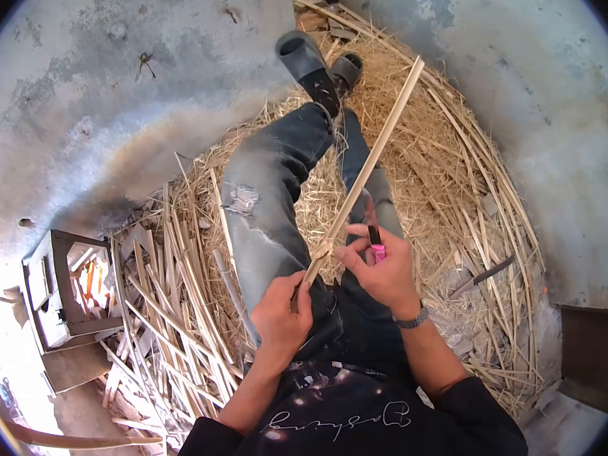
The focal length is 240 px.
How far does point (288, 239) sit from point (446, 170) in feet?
2.410

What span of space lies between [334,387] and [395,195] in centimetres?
67.4

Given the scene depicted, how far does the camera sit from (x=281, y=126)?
0.416m

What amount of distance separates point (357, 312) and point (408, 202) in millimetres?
503

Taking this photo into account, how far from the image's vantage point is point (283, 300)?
12.13 inches

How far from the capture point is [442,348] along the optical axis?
29.7cm

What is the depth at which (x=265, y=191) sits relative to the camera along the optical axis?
0.321m

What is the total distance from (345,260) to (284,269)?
11.1 cm

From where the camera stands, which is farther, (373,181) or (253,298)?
(373,181)

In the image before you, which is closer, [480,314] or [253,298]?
[253,298]

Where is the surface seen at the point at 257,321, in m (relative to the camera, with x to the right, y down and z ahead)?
(-0.068, 0.137, 0.320)

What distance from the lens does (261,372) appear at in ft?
1.026

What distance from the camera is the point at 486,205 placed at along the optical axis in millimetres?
745

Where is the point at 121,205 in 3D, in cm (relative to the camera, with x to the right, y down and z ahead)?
(-80.9, -9.8, 80.4)

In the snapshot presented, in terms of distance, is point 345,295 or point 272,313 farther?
point 345,295

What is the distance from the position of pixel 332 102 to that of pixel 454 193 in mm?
578

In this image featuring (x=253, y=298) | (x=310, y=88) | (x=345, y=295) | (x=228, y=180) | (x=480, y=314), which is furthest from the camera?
(x=480, y=314)

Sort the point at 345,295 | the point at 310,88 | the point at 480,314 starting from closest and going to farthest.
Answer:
1. the point at 345,295
2. the point at 310,88
3. the point at 480,314

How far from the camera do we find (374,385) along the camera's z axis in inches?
12.81

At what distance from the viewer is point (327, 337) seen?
43.2 cm

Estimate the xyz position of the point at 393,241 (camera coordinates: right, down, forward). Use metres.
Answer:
(0.118, 0.017, 0.295)

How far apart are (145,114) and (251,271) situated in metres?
0.600

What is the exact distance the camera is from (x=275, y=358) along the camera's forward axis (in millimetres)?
308
